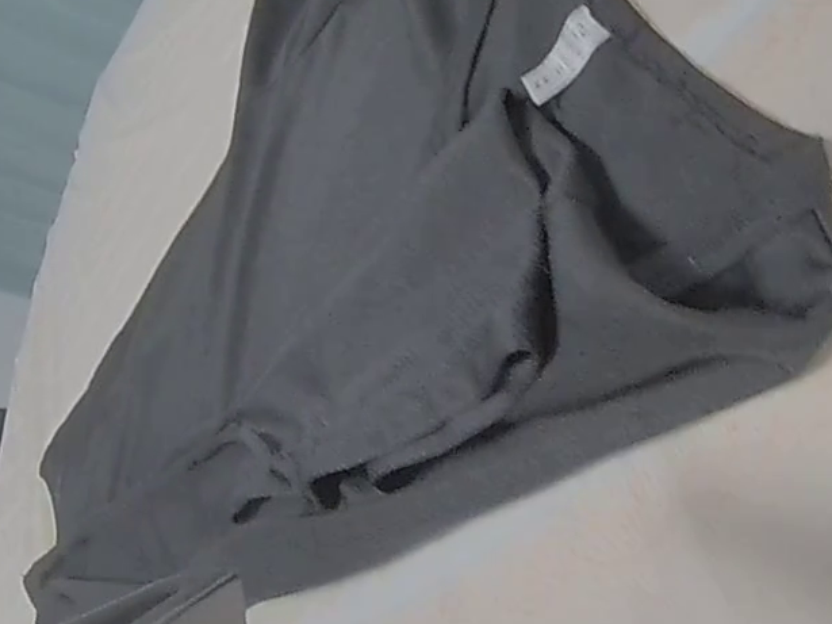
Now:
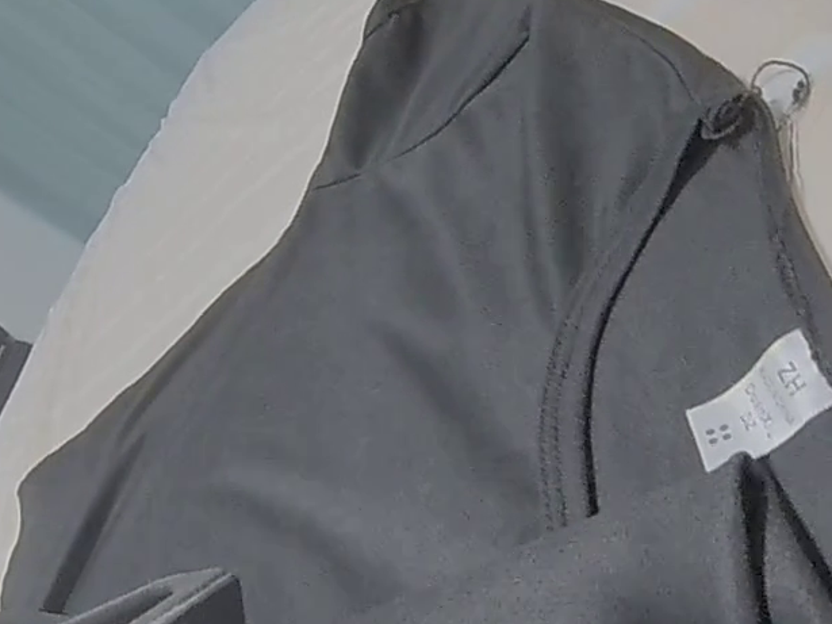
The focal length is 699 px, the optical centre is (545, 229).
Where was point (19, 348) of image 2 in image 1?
out of view
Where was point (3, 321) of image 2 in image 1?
out of view
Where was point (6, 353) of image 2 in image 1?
out of view
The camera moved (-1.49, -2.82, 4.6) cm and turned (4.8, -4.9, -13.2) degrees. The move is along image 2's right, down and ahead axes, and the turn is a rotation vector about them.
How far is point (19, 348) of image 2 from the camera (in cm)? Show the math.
Same point in image 1: out of view, so can't triangulate
Depth ≈ 193.4 cm
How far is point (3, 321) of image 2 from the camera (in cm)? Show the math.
Same point in image 1: out of view, so can't triangulate
Depth ≈ 196.6 cm
